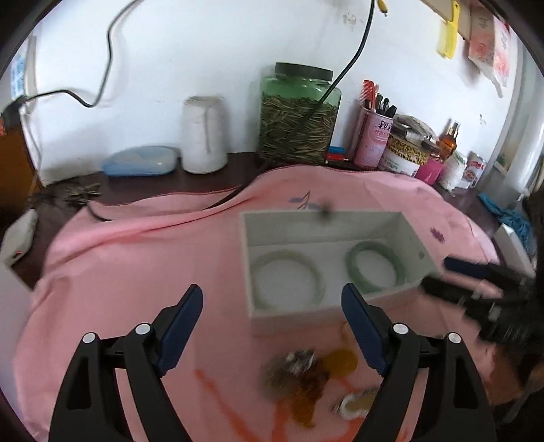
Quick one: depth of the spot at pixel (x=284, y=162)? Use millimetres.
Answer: 312 mm.
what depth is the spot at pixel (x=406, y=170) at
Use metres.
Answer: Approximately 0.345 m.
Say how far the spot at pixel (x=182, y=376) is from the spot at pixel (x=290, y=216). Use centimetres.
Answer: My estimate is 16.8 cm.
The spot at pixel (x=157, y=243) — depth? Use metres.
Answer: The camera is 0.201 m from the spot at pixel (x=157, y=243).
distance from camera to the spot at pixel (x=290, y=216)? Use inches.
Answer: 7.7 in from the camera.
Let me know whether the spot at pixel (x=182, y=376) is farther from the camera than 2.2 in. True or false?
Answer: true
